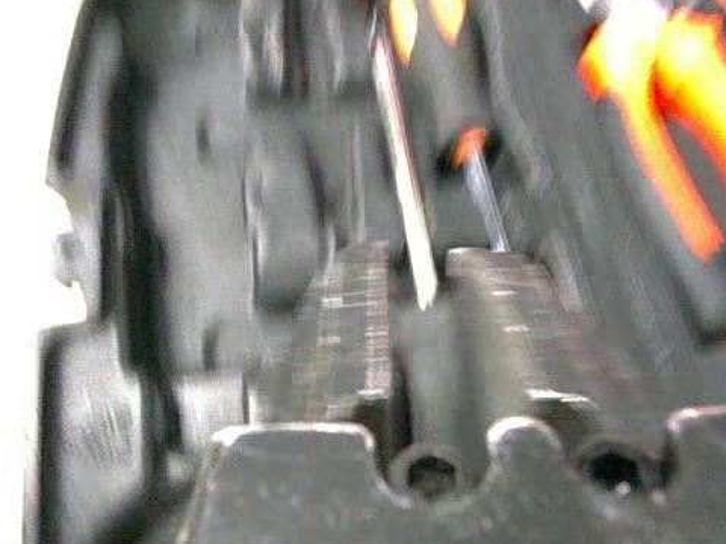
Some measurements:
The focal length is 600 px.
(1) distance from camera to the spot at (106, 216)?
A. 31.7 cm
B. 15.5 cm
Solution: B
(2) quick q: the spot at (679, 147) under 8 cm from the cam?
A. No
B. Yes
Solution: A
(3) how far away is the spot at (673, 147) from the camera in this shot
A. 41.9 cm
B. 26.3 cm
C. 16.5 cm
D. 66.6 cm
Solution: C
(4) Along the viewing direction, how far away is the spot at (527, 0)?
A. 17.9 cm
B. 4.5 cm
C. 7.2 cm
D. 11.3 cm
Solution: A
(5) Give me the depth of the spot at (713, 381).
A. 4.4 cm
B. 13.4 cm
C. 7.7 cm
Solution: B
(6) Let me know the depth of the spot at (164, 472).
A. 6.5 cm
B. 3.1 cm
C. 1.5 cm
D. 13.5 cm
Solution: D
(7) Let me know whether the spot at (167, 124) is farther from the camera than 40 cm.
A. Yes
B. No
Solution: B
